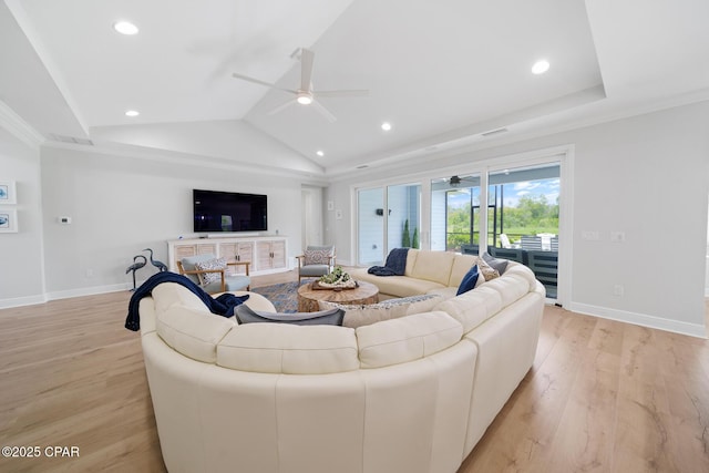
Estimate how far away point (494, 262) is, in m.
2.82
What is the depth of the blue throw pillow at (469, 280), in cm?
227.5
